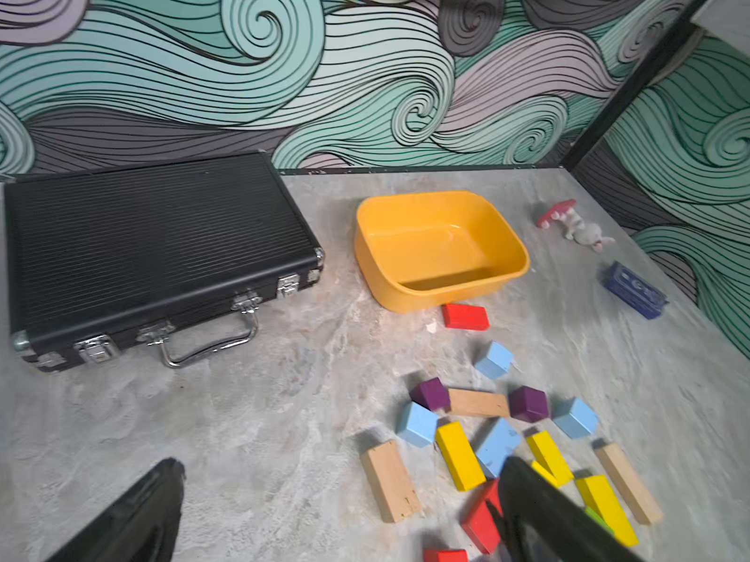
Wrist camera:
> need width of the blue cube located at (x=416, y=428)
37 mm
> How much distance separates the camera from the blue cube located at (x=416, y=428)?
329 mm
